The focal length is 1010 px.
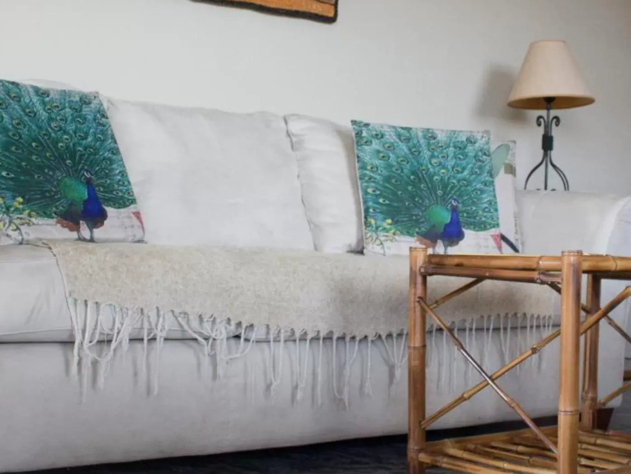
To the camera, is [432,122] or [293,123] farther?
[432,122]

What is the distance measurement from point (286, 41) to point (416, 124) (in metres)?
0.59

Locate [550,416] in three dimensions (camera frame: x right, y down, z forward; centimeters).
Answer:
(65, 49, 280)

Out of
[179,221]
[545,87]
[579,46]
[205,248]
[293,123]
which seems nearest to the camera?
[205,248]

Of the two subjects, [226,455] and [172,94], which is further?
[172,94]

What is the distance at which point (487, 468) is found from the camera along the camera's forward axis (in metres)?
1.68

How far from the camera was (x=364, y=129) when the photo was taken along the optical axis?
2723 mm

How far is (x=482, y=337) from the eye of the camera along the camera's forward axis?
2.37 m

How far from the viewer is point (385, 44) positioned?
11.2 feet

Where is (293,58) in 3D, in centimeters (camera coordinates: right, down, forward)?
(-7, -56, 319)

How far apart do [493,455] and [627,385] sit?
433 mm

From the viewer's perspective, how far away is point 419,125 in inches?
139

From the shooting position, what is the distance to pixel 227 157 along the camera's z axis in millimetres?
2595

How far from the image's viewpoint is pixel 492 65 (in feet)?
12.3

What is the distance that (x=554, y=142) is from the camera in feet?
12.9

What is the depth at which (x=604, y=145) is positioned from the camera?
4138 millimetres

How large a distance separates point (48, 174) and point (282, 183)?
2.36 ft

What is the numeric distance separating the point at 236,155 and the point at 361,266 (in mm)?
584

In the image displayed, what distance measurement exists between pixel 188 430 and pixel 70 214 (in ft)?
1.70

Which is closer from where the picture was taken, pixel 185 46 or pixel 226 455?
pixel 226 455

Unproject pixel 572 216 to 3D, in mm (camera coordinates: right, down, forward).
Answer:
(719, -56, 2802)

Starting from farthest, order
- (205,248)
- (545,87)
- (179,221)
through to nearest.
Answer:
(545,87) > (179,221) > (205,248)

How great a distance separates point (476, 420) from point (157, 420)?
2.76ft
